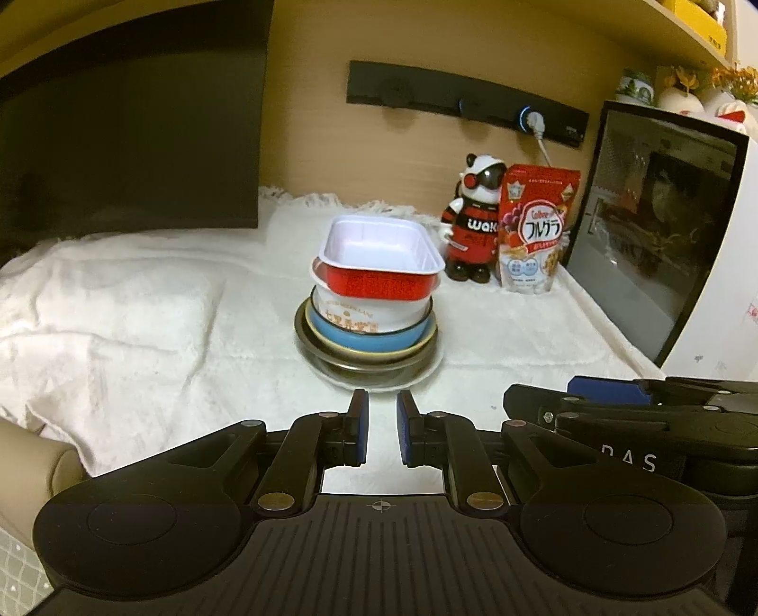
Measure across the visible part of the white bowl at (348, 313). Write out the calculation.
Physical size ≈ 11.1 cm
Opposite edges: (315, 288), (416, 323)
Size in pixels = √((416 - 315)² + (323 - 288)²) = 107 px
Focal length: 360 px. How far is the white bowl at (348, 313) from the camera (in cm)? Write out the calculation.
Distance from the camera = focal length · physical size / size in pixels = 360 · 11.1 / 107 = 37.3 cm
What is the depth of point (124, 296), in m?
0.46
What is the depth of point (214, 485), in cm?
6.0
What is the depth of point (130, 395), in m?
0.35
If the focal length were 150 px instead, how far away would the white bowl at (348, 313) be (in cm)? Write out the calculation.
Distance from the camera = focal length · physical size / size in pixels = 150 · 11.1 / 107 = 15.6 cm
